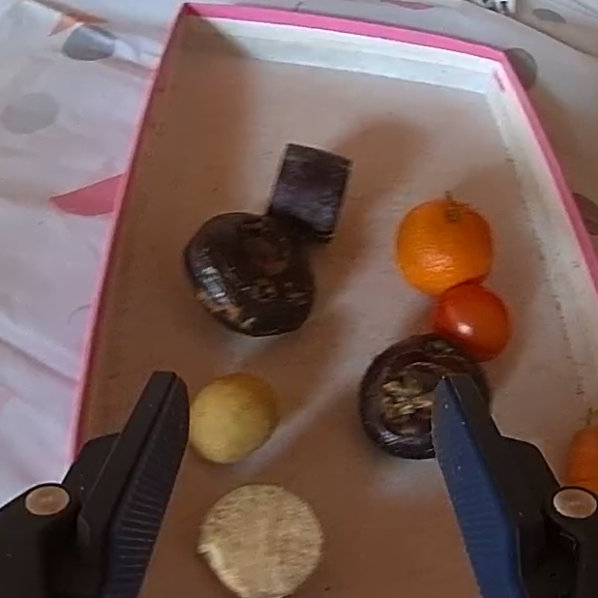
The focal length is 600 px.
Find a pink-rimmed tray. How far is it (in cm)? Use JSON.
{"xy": [428, 116], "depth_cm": 30.8}
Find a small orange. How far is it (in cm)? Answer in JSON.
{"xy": [444, 247], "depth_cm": 21.1}
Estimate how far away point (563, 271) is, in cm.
24.3
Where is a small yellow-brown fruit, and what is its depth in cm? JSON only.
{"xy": [234, 408], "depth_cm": 16.4}
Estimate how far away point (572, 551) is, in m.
0.067
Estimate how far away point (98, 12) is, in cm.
32.2
